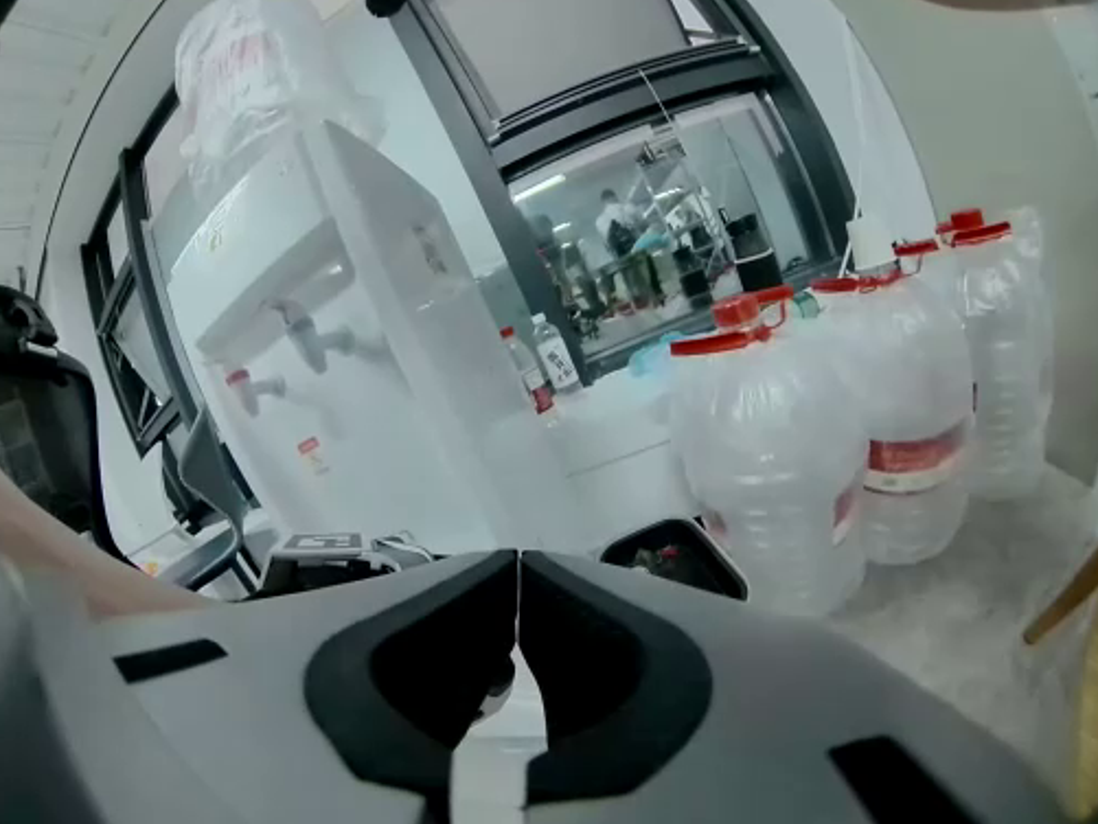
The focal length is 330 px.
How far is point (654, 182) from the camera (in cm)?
90.5
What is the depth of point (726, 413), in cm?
37.3
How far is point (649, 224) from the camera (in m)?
0.951
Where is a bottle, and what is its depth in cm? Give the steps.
Pixel: (553, 349)
Edges: (536, 314), (570, 392)
Size in the image = √((570 - 536)² + (392 - 314)²) = 85 px
Physical size ≈ 19.7 cm
Depth = focal length · physical size / size in the image = 330 · 19.7 / 85 = 76.5 cm
